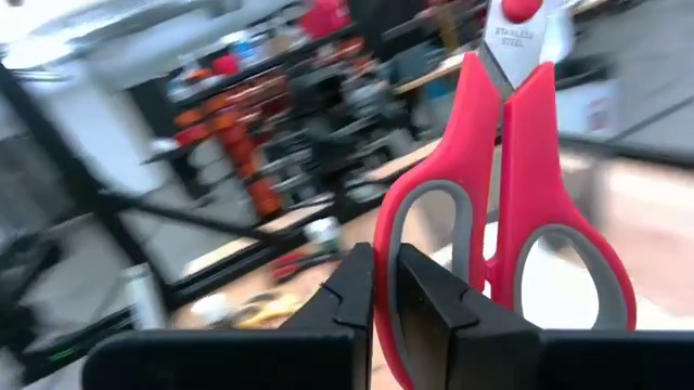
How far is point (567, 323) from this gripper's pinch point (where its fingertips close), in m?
0.284

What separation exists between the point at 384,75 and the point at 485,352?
2.343 meters

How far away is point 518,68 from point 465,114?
2.4 centimetres

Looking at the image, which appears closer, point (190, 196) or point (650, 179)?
point (650, 179)

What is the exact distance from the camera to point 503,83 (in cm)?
10.4

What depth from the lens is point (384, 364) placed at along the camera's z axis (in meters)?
0.354

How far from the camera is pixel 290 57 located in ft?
6.755

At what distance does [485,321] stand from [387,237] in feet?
0.136

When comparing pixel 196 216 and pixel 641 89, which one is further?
pixel 641 89

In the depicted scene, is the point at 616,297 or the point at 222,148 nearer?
the point at 616,297

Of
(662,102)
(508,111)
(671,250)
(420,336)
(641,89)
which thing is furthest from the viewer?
(641,89)

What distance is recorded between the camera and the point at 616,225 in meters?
0.400

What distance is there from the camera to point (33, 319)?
1.890 feet

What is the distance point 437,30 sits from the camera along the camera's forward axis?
254.9 cm

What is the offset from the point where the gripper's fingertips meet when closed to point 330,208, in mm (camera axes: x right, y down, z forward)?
(-46, 6, 567)

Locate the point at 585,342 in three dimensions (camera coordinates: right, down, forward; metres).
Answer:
(0.023, 0.015, 0.034)

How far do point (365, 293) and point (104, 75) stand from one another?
4.701 meters

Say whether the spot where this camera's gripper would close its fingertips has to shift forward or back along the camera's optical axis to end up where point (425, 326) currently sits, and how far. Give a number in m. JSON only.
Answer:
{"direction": "back", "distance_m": 0.038}

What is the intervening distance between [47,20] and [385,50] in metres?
3.623

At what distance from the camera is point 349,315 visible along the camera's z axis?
0.062 m

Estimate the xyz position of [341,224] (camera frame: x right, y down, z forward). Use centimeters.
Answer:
(-1.4, 5.5, 66.2)

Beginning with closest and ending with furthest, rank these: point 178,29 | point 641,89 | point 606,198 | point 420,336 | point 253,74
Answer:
point 420,336 → point 606,198 → point 253,74 → point 641,89 → point 178,29

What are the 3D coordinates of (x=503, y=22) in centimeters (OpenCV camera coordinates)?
(4.7, -5.2, 10.5)

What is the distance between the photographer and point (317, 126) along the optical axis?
1.618ft

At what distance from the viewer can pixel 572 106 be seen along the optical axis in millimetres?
1788

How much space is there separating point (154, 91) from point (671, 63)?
14.349 ft

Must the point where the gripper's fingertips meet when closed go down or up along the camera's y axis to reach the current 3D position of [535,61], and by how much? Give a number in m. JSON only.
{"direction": "up", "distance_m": 0.059}
